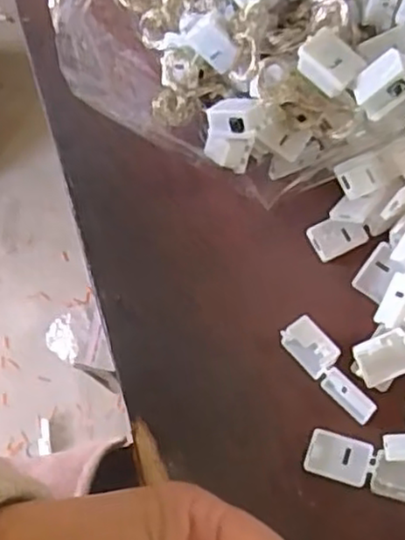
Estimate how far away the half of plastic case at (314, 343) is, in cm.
32.5
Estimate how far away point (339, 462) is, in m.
0.305
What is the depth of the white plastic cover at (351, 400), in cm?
31.5
